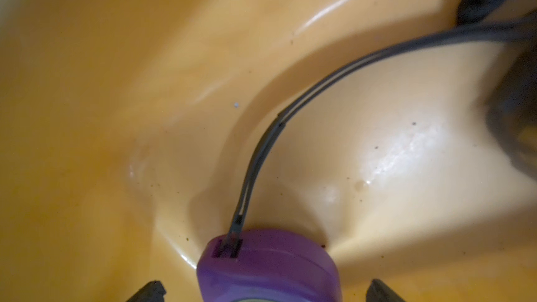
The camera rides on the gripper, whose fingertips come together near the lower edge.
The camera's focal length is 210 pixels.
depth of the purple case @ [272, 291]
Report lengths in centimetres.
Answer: 8.8
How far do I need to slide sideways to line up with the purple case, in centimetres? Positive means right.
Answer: 0.3
